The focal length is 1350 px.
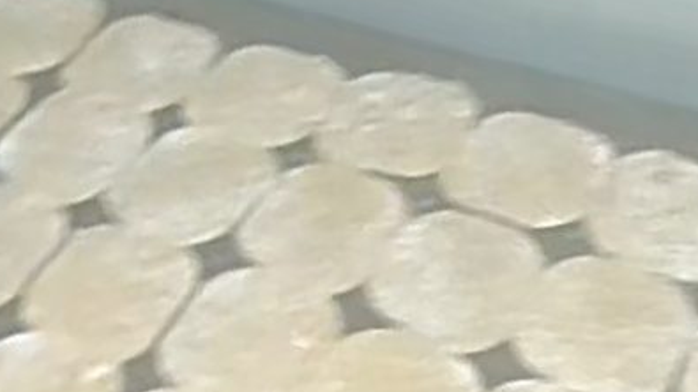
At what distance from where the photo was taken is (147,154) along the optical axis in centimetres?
75.6

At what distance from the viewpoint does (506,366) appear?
0.64m

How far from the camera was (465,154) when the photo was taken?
0.74 m

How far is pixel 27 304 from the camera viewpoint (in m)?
0.69

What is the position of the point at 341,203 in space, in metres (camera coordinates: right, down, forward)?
(-0.004, 0.004, 0.718)

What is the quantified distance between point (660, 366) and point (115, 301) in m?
0.27

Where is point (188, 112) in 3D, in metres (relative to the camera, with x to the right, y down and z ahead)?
(-0.092, -0.048, 0.774)

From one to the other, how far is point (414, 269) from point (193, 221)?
124 mm

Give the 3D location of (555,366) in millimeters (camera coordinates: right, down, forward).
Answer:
(98, 80, 634)

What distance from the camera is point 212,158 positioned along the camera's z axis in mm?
748

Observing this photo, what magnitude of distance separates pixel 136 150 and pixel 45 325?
0.410 ft

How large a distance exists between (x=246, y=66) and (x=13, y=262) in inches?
7.03

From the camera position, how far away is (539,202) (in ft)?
2.32

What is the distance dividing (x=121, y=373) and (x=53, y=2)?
0.983ft

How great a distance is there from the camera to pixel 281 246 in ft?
2.29

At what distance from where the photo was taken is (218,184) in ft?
2.41

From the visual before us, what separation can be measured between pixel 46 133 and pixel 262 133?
124 millimetres

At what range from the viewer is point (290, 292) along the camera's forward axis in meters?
0.68
